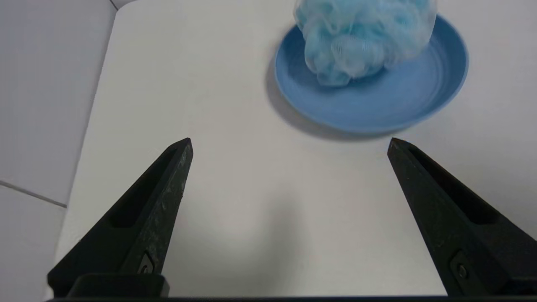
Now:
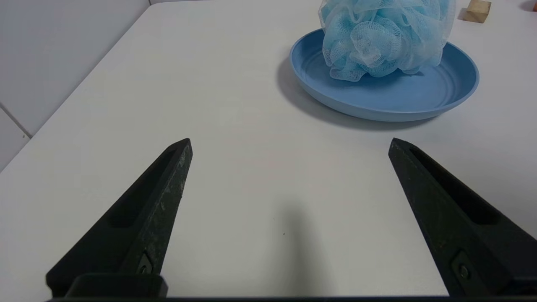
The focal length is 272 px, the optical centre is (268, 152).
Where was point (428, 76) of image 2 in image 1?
[418, 64]
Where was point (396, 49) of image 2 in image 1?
[379, 58]
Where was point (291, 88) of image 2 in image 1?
[281, 99]
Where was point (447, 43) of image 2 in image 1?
[437, 20]
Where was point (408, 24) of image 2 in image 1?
[389, 32]
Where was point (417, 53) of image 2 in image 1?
[401, 59]
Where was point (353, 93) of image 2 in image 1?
[343, 97]
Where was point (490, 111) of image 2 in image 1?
[481, 96]
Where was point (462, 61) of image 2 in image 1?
[452, 43]
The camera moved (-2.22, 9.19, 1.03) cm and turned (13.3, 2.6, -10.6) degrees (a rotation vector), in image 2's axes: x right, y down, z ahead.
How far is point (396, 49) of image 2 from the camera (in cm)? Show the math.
In image 1: (379, 58)
Lens distortion: small
Without the rotation = (379, 58) rotated by (-13.3, -2.6, 10.6) degrees = (369, 144)
Shift in y = 144 - 49 = 95 px
Pixels from centre = 144 - 152 = -8 px
Depth = (focal length * move down - pixels from centre * move ahead) / shift = (272 * 9.19 - (-8) * 1.03) / 95 = (2499.68 - (-8.24)) / 95 = 2507.92 / 95 = 26.4 cm
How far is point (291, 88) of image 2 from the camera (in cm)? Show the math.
In image 1: (281, 99)
Lens distortion: small
Without the rotation = (281, 99) rotated by (-13.3, -2.6, 10.6) degrees = (272, 165)
Shift in y = 165 - 88 = 77 px
Pixels from centre = 165 - 152 = 13 px
Depth = (focal length * move down - pixels from centre * move ahead) / shift = (272 * 9.19 - 13 * 1.03) / 77 = (2499.68 - 13.39) / 77 = 2486.29 / 77 = 32.3 cm
